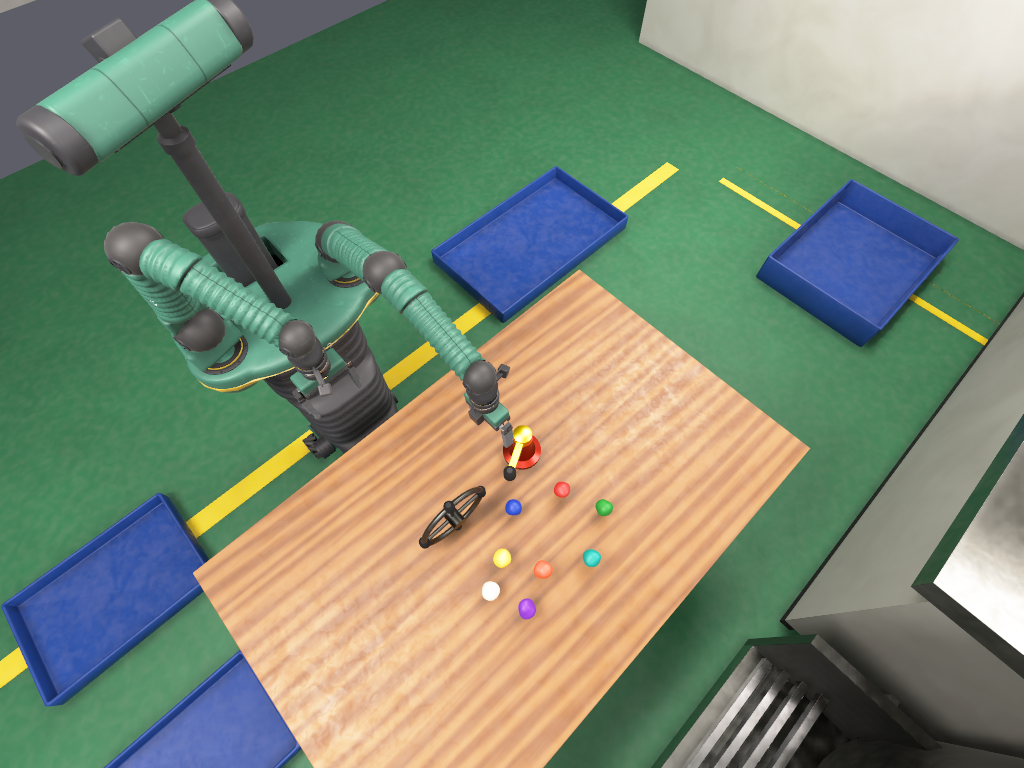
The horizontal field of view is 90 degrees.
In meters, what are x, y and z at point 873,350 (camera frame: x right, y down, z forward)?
(1.956, -0.181, 2.791)

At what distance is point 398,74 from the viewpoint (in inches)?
155.62

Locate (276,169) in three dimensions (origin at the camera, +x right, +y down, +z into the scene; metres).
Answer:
(-1.582, -1.441, 3.464)

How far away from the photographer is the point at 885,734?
64.99 inches

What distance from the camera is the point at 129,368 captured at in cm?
275.0

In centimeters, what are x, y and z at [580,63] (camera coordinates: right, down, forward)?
(53.3, -249.4, 401.3)

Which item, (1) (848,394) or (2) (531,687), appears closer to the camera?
(2) (531,687)

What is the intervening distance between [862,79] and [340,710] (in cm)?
419.6

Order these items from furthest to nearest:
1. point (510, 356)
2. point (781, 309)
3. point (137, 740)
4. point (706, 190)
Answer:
point (706, 190) > point (781, 309) > point (137, 740) > point (510, 356)

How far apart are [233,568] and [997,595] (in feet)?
6.40

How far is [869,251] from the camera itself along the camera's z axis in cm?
309.7

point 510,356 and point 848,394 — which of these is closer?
point 510,356

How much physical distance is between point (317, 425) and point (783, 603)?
6.676 ft

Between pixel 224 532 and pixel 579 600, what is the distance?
1.76 metres

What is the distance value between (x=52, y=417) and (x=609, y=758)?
304.9 centimetres

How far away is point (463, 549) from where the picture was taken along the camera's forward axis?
1489 mm

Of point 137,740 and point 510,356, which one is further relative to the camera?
point 137,740

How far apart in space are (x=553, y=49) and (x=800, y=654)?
14.205 feet

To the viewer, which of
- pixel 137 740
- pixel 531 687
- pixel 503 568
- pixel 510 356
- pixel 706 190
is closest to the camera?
pixel 531 687

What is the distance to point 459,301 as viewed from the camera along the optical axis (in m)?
2.95

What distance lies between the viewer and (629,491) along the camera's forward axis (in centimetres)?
156.7

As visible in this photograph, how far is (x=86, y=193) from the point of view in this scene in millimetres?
3363

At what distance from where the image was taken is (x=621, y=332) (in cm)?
183.5
